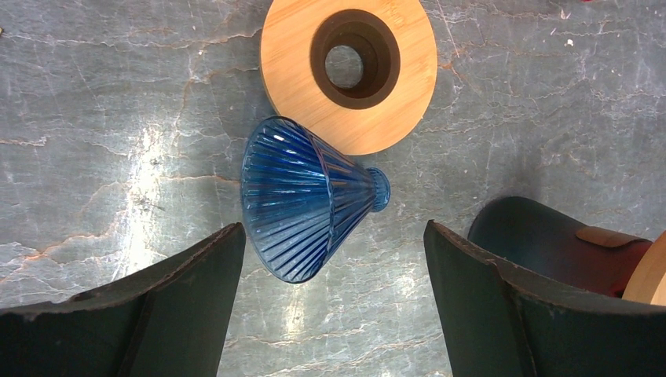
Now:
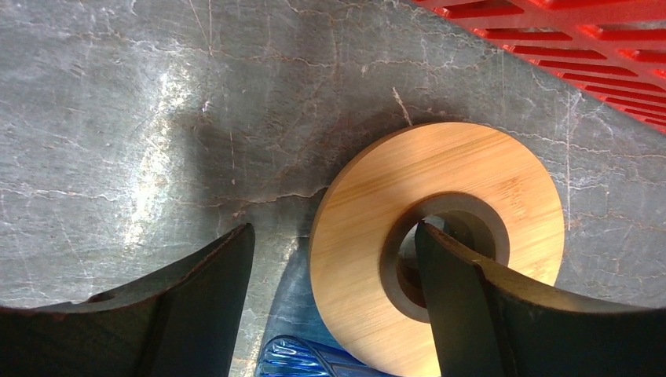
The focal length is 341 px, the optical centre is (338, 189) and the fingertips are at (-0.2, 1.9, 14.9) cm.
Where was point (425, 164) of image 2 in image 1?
out of view
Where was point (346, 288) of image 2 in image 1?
[290, 84]
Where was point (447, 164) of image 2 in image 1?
out of view
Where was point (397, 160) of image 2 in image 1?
out of view
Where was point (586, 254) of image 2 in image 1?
[480, 78]
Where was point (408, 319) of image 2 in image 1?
[341, 108]
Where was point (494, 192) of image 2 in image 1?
[378, 7]
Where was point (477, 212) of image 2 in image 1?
[369, 21]
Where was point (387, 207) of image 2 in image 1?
[307, 24]
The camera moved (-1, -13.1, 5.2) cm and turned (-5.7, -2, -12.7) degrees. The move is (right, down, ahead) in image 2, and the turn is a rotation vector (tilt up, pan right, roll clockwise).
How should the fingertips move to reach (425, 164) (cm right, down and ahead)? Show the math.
In image 1: out of view, so can't triangulate
Estimated depth ≈ 13.3 cm
Right of the camera = (x - centre x) · depth / focal length = (425 - 338) · 13.3 / 341 = 3.4 cm
Down from the camera = (y - centre y) · depth / focal length = (164 - 189) · 13.3 / 341 = -1.0 cm
From the fingertips = (right, down, depth) - fingertips = (3.4, -1.0, 13.3) - (-0.2, 1.9, 14.9) = (3.6, -2.9, -1.6) cm
Between the fingers? no
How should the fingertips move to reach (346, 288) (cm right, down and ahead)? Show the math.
In image 1: (290, 84)
Lens distortion: small
With the camera's turn undone = (290, 84) rotated by (5.7, 2, 12.7) degrees = (329, 39)
Shift in y = 39 - 288 = -249 px
Pixels from centre = 39 - 189 = -150 px
Depth = (focal length · move down - pixels from centre · move ahead) / shift = (341 · (-13.1) - (-150) · 5.2) / (-249) = (-4467.1 - (-780)) / (-249) = -3687.1 / (-249) = 14.8 cm
Right of the camera = (x - centre x) · depth / focal length = (346 - 338) · 14.8 / 341 = 0.3 cm
Down from the camera = (y - centre y) · depth / focal length = (288 - 189) · 14.8 / 341 = 4.3 cm
From the fingertips = (right, down, depth) - fingertips = (0.3, 4.3, 14.8) - (-0.2, 1.9, 14.9) = (0.5, 2.4, -0.1) cm
Between the fingers? maybe
